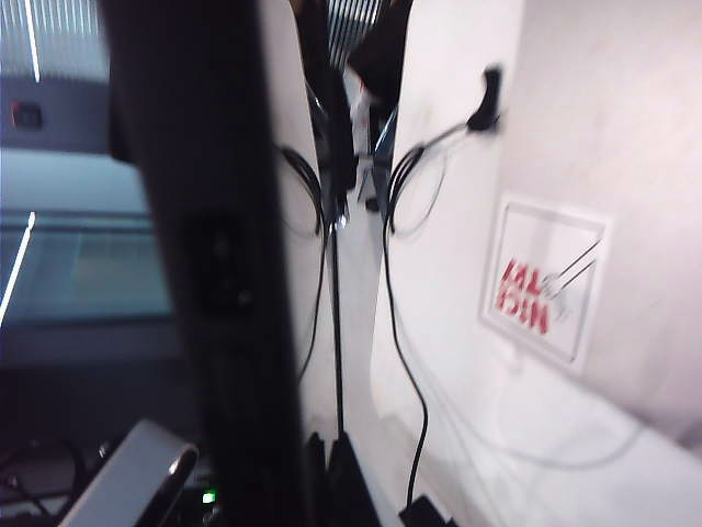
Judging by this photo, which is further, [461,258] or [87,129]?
[87,129]

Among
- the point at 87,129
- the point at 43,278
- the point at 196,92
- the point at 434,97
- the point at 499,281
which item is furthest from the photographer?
the point at 43,278

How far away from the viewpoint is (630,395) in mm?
244

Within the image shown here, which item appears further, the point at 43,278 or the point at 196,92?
the point at 43,278

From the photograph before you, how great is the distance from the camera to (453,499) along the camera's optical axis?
41.9 centimetres

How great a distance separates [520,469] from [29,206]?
12.615ft

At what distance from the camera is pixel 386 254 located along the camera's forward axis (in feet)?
1.773

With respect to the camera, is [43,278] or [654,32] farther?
[43,278]

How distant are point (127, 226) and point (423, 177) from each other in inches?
144.23

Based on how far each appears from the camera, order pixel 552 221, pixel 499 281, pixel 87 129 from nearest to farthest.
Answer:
pixel 552 221
pixel 499 281
pixel 87 129

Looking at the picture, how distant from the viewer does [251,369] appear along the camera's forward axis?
0.065m

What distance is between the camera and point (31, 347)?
3299mm

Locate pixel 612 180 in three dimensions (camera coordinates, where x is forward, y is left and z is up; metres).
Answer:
(0.251, -0.128, 0.041)

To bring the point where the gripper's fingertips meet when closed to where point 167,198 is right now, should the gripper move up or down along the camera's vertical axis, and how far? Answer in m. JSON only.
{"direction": "up", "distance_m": 0.044}

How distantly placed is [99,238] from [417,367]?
367.0cm

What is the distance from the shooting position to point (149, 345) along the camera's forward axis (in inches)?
138.03

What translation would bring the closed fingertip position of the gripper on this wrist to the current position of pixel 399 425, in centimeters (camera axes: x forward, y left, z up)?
(41.4, -5.2, -13.0)

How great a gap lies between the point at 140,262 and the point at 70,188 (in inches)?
26.47

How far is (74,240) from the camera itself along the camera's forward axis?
3.543 meters

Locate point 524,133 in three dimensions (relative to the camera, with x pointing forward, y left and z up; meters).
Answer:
(0.310, -0.104, 0.080)

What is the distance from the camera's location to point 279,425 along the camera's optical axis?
7.0 cm

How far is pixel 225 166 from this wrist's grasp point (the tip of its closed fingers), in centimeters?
6.3

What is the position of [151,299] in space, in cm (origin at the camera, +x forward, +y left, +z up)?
(360.9, 148.2, -26.9)

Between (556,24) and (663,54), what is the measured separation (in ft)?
0.254

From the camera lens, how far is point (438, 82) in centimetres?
44.3

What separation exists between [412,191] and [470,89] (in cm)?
11.8

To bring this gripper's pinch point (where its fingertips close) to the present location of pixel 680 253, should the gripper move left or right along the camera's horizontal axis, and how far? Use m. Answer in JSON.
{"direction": "right", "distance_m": 0.150}
